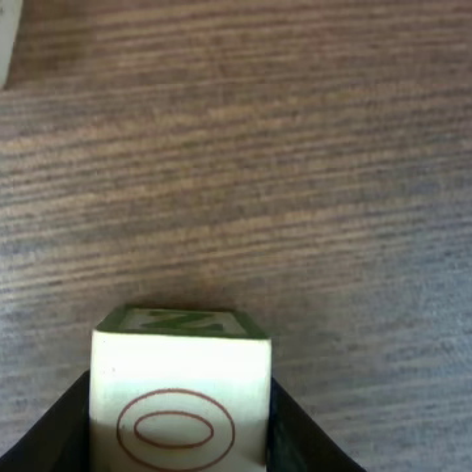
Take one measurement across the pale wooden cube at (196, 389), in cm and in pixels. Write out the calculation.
Real size ≈ 3.1 cm
Endpoints: (91, 389), (269, 389)
Size in pixels = 269 − 91 = 178 px
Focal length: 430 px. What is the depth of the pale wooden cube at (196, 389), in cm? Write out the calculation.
Depth = focal length × real size / size in pixels = 430 × 3.1 / 178 = 7.5 cm
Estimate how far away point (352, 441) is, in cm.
10.0
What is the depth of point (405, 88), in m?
0.102
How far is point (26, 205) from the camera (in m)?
0.100
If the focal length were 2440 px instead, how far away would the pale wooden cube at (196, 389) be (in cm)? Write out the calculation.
Depth = focal length × real size / size in pixels = 2440 × 3.1 / 178 = 42.5 cm
